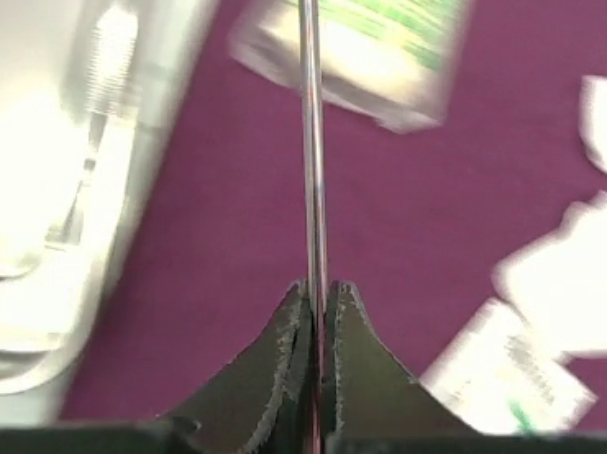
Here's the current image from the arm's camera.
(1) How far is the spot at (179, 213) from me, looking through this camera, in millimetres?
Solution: About 269 millimetres
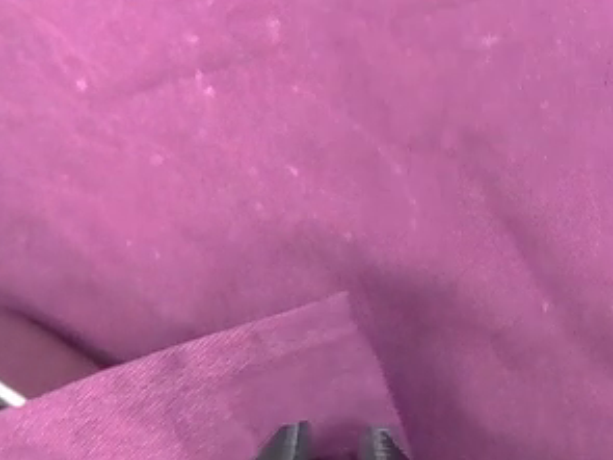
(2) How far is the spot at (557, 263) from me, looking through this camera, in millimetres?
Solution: About 170 millimetres
